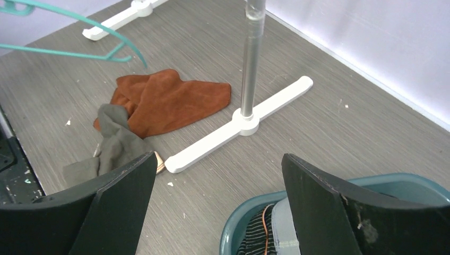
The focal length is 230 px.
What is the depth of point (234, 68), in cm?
58.0
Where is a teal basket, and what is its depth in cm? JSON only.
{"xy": [407, 186], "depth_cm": 35.7}
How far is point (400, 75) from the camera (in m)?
0.527
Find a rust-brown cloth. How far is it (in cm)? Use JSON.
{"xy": [166, 102], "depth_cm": 48.1}
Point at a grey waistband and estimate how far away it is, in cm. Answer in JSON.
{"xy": [285, 236], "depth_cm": 29.3}
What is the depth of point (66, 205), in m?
0.065
